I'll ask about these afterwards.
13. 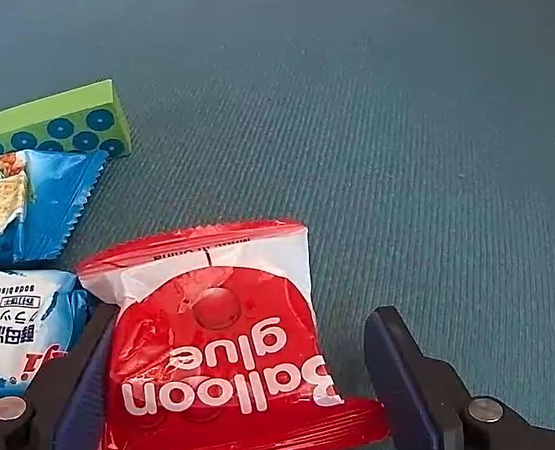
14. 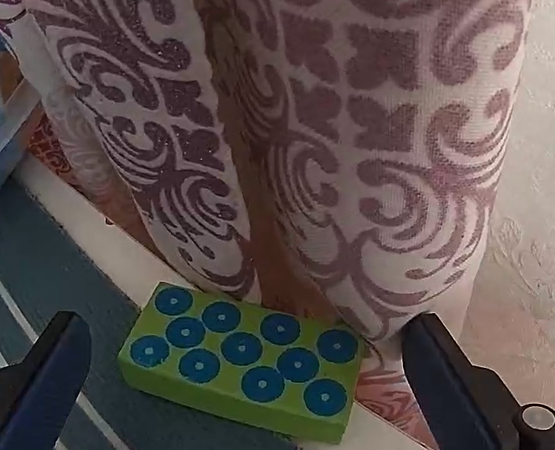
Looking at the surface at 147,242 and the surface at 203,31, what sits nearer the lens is the surface at 203,31.
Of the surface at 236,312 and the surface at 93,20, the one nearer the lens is the surface at 93,20.
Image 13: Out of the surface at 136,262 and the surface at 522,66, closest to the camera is the surface at 136,262.
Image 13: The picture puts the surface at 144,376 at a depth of 10.2 cm.
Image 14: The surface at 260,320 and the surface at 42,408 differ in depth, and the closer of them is the surface at 42,408.
